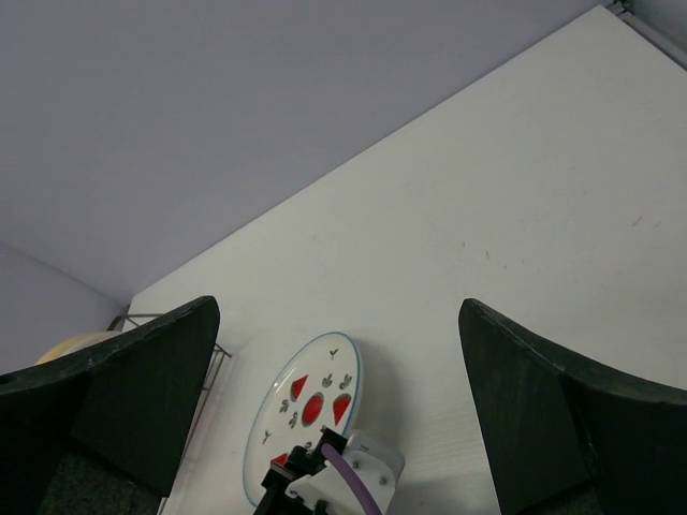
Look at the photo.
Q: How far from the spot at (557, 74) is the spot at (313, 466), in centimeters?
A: 57.6
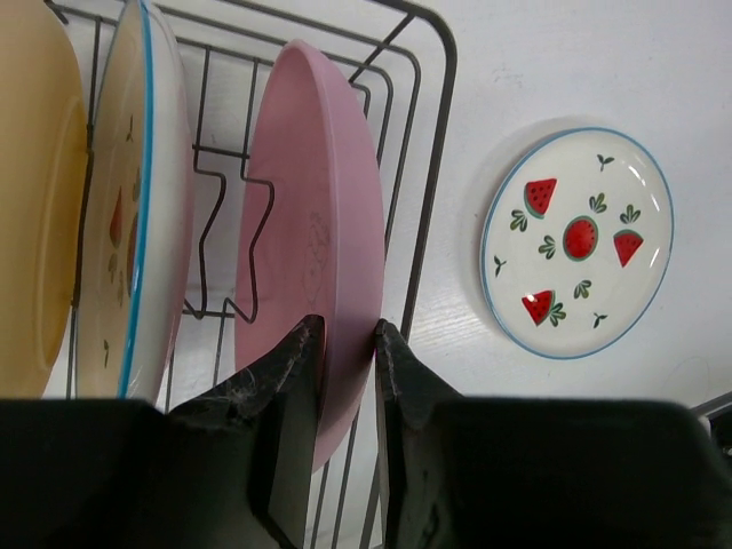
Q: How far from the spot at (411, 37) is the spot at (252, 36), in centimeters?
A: 11.7
